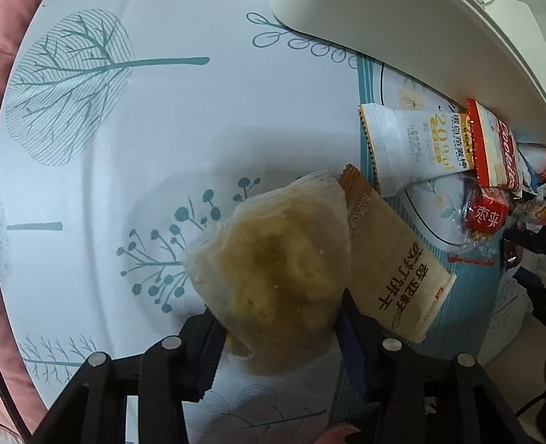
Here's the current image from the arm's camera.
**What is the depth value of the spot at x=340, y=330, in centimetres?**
9.6 cm.

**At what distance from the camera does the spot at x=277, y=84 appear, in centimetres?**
11.6 cm.

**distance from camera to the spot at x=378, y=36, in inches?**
4.0 in.

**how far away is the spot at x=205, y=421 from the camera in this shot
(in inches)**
4.8 in.

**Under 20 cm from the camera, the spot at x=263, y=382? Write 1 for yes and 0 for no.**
1

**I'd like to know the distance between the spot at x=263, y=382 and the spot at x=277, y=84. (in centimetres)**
16.1 cm.

